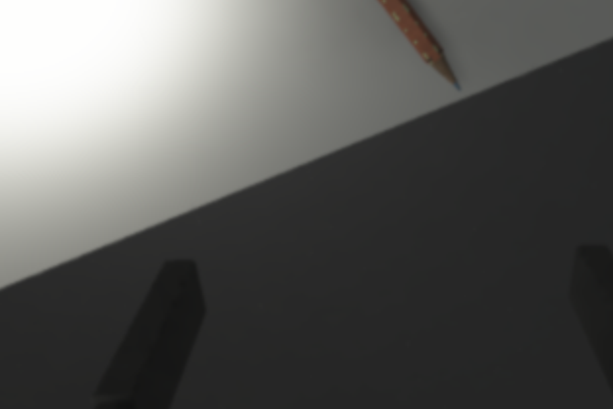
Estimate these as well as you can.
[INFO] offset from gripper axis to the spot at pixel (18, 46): Left 150 millimetres, then up 23 millimetres
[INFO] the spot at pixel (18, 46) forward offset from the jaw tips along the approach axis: 127 millimetres
